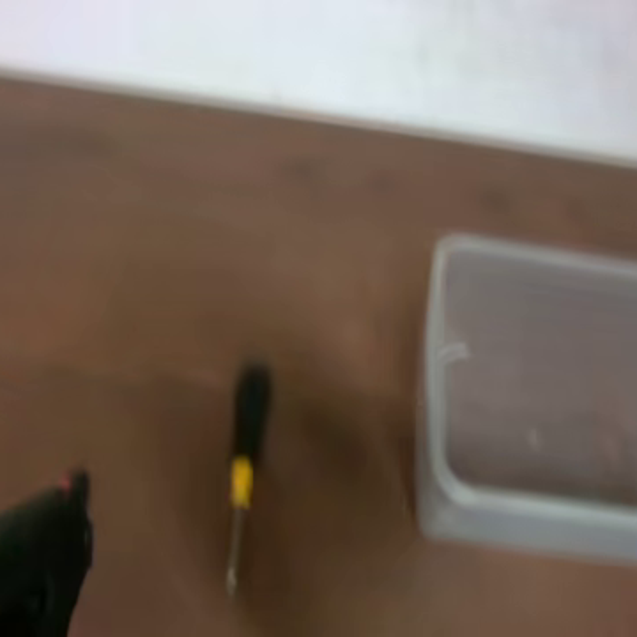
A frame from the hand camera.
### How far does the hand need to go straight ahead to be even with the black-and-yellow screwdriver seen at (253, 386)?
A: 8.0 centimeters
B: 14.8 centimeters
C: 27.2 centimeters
C

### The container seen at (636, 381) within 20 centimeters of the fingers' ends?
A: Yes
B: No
B

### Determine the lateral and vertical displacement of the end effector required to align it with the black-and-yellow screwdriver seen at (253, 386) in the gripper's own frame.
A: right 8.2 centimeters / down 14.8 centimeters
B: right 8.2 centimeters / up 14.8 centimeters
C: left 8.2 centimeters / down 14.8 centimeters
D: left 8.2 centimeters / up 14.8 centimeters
C

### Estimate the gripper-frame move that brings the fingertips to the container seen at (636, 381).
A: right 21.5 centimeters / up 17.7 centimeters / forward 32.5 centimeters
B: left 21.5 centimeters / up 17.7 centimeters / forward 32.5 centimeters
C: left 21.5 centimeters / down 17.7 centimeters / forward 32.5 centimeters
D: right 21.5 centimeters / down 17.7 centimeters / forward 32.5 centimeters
D

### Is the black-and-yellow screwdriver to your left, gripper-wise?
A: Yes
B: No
A

